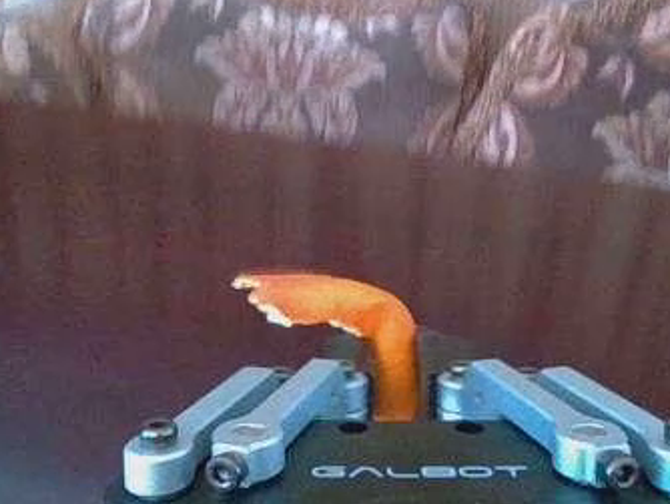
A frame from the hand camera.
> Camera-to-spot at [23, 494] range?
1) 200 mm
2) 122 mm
1)
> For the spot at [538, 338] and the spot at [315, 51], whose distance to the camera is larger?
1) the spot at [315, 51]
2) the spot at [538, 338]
1)
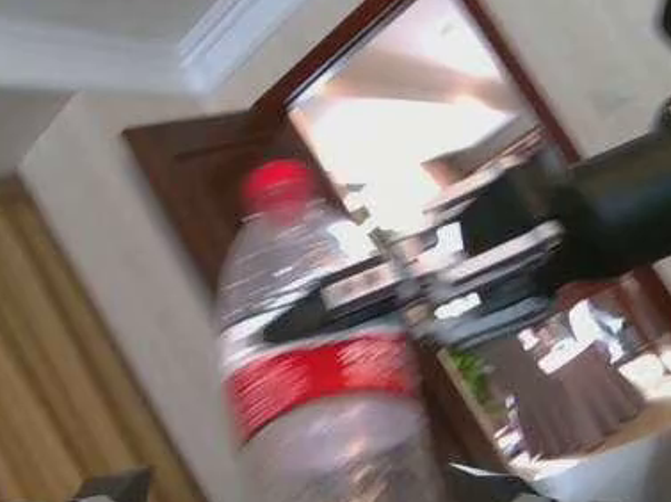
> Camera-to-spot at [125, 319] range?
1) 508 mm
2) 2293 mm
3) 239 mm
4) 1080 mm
2)
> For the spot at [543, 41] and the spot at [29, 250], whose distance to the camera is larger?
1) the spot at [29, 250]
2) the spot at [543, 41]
1)
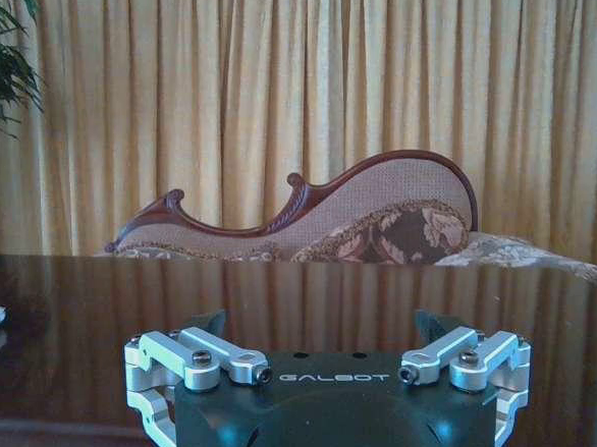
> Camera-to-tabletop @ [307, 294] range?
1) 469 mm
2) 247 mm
1)
